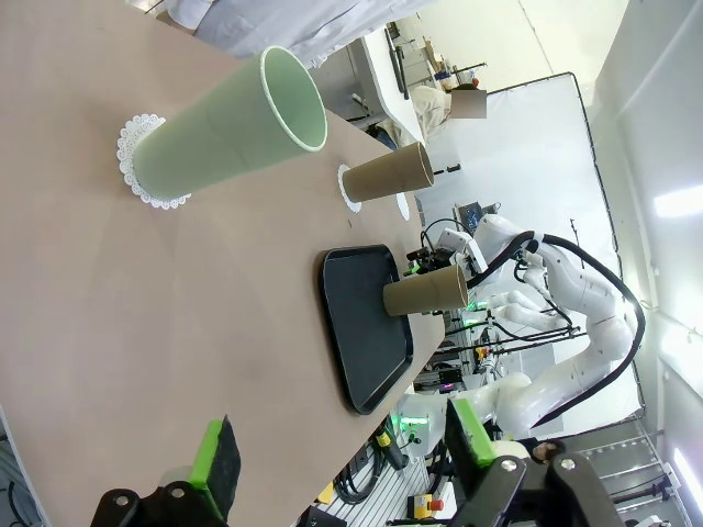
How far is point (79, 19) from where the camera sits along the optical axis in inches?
9.94

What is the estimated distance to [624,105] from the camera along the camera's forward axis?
313.3cm

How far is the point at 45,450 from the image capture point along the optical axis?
188 mm

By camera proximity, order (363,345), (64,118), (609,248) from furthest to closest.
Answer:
1. (609,248)
2. (363,345)
3. (64,118)

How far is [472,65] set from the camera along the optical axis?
4149mm

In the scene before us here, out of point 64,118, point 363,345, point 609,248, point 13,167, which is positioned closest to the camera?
point 13,167

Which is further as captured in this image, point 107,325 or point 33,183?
point 107,325

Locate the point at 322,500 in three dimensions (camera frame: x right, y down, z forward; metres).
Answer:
(-0.043, 0.430, 0.660)

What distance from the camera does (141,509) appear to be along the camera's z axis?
0.257ft

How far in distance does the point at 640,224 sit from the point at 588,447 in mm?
2443

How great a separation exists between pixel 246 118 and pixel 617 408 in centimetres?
411.3

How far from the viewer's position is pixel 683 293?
258.4 centimetres

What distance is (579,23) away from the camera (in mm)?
3575

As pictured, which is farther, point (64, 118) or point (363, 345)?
point (363, 345)

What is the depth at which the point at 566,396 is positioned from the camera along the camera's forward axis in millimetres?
900

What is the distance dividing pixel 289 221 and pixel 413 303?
33.6cm

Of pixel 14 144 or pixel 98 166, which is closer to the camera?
pixel 14 144

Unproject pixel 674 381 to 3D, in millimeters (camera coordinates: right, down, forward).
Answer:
(3207, 1086, 2809)

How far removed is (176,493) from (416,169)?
67.3cm

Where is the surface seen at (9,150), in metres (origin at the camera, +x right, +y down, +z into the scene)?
(-0.235, -0.083, 0.198)

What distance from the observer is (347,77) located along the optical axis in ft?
9.765

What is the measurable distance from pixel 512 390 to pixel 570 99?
3446mm

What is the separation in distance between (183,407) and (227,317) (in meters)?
0.107
